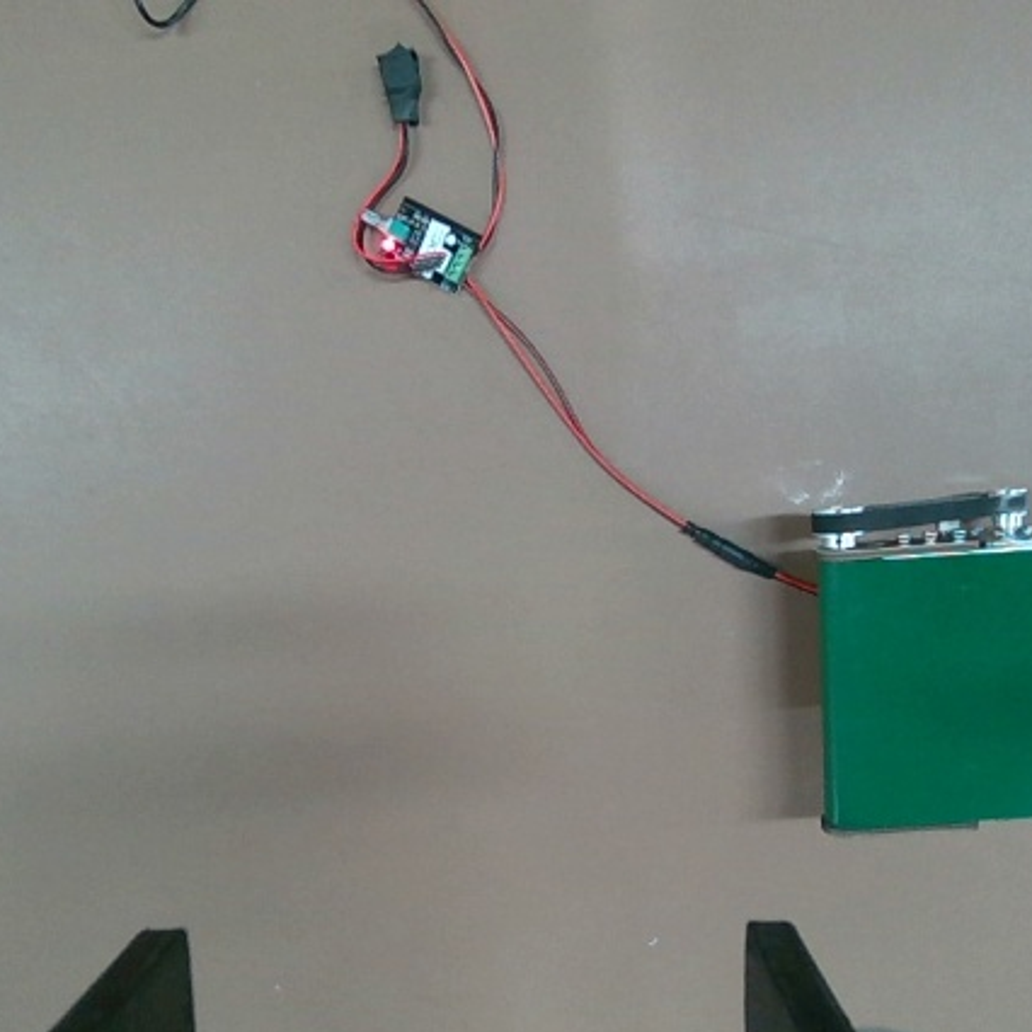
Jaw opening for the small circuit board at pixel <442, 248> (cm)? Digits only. 3.4
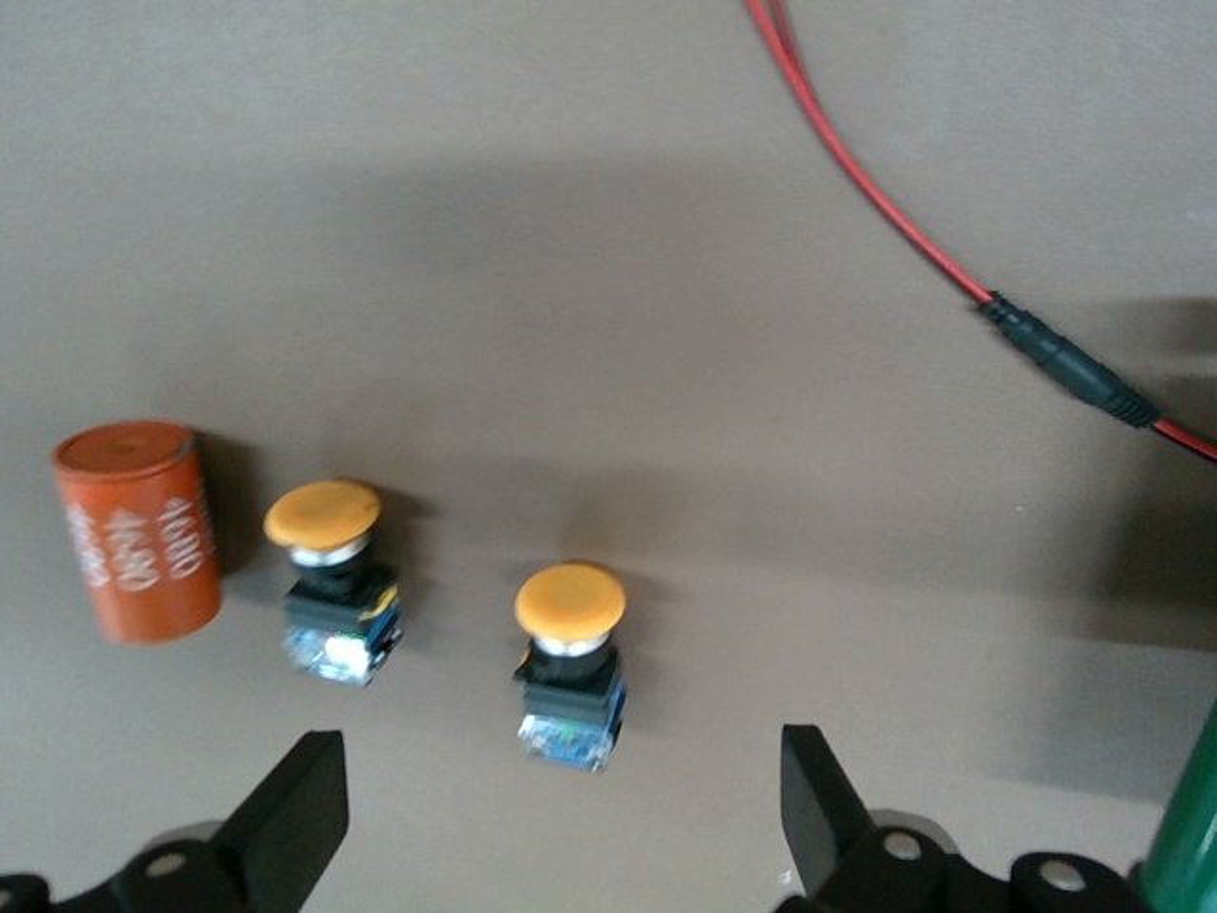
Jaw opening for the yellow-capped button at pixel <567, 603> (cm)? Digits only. 3.9
